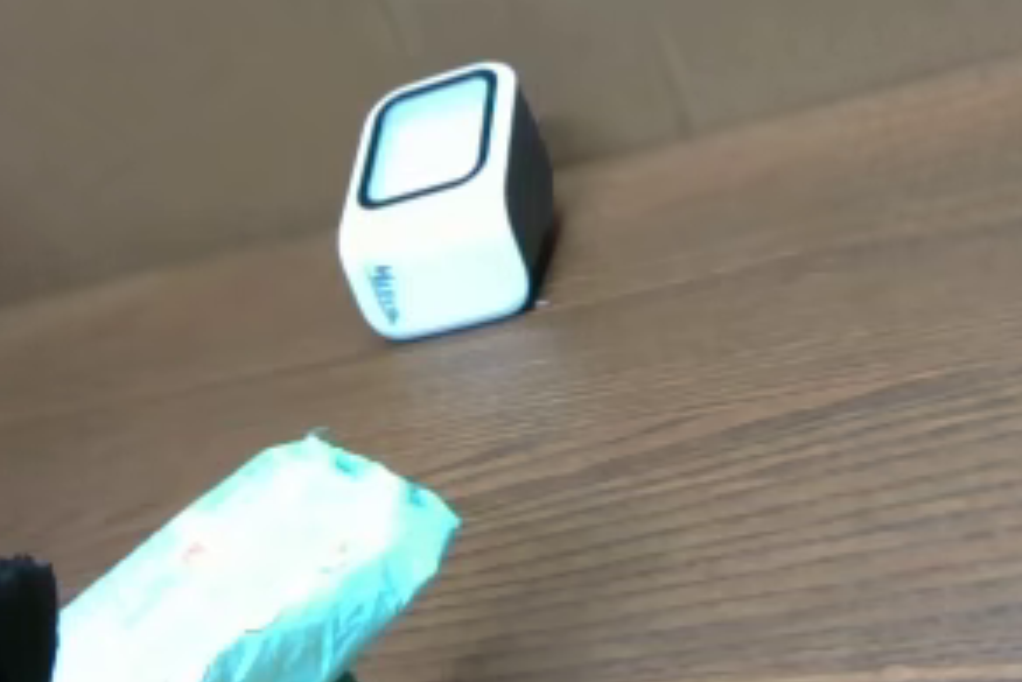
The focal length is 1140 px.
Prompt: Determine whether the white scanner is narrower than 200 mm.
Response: Yep.

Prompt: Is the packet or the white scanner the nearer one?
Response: The packet.

